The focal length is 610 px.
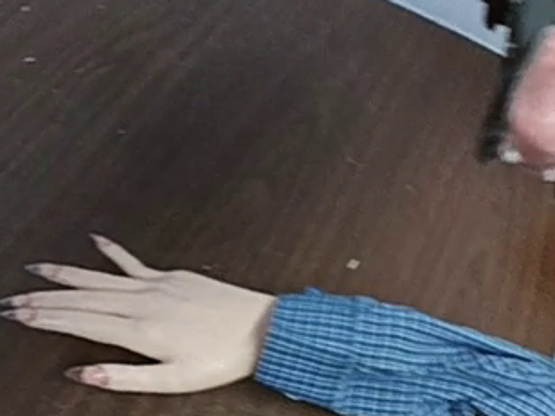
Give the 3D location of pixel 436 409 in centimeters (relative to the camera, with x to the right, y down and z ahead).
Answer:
(10.9, 13.8, 39.0)

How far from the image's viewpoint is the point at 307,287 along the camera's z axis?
448 millimetres

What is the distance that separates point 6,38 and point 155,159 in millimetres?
226

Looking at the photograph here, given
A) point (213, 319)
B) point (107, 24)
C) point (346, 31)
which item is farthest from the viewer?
point (346, 31)

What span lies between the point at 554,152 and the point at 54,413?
33.7 cm

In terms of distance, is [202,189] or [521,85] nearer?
[521,85]

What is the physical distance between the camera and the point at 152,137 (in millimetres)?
508

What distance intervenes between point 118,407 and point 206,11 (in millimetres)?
425

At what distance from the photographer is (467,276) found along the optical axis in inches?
18.79

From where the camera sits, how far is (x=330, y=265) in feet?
1.517

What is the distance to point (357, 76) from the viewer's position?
1.967ft

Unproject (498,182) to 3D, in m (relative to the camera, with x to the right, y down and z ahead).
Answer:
(0.208, -0.025, 0.547)

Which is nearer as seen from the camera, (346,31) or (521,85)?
(521,85)

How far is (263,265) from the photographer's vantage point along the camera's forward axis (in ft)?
1.486

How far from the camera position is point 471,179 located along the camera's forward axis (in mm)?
542

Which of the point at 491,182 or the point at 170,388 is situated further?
the point at 491,182

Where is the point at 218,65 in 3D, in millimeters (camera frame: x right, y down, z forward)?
(-57, -138, 575)

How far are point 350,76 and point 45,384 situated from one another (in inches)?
16.00

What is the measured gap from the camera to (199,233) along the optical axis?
0.461 metres

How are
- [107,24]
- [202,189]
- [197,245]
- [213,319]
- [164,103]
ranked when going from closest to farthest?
[213,319] < [197,245] < [202,189] < [164,103] < [107,24]

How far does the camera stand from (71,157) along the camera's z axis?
0.482 meters

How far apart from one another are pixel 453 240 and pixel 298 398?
0.204m

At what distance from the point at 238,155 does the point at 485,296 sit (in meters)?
0.236
